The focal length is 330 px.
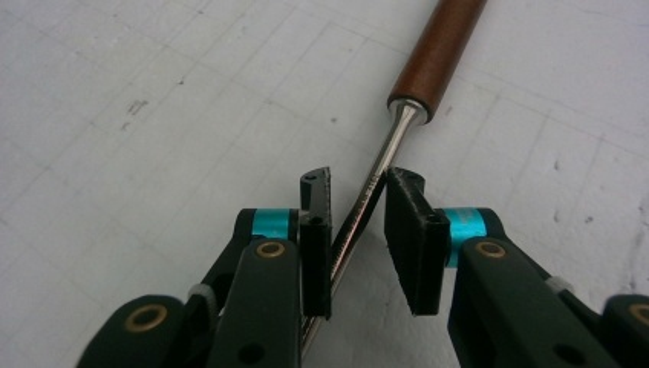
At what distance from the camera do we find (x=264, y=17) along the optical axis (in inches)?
5.91

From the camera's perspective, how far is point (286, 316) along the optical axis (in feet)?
0.17

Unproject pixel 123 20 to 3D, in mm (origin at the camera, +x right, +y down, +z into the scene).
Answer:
(-95, -77, 156)

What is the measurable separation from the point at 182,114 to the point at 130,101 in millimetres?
25

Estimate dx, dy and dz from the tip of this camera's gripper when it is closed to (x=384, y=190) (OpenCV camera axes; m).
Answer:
(0.010, -0.004, -0.010)

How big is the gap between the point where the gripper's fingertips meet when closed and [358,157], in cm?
1.9

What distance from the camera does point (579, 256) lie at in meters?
0.10

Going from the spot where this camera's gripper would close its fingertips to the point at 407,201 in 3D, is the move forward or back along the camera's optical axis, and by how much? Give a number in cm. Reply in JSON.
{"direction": "back", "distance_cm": 3.3}

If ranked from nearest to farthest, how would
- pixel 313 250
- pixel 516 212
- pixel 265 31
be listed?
pixel 313 250 → pixel 516 212 → pixel 265 31

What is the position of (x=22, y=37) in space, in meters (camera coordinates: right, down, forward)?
(-0.142, -0.069, 0.156)

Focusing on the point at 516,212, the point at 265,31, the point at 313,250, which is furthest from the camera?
the point at 265,31

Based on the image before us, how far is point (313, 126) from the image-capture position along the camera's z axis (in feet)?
0.42

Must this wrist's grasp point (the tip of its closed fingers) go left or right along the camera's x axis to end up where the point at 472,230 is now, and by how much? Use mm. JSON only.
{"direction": "right", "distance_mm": 25}

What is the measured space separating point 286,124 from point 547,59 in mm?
107

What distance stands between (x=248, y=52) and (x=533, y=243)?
0.13 metres

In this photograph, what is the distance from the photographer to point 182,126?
132 millimetres

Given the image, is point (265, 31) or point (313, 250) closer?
point (313, 250)

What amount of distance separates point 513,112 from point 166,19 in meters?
0.16

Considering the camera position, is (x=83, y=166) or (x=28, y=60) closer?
(x=83, y=166)

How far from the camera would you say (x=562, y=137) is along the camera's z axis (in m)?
0.12

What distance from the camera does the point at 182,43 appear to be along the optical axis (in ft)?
0.48

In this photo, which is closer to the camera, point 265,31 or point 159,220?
point 159,220

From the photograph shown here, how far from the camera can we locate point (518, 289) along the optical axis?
2.21 inches

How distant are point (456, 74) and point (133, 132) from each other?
0.430 feet

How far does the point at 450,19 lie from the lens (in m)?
0.12

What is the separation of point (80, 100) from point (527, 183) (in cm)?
17.9

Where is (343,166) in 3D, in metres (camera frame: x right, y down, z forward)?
(0.007, -0.006, 0.121)
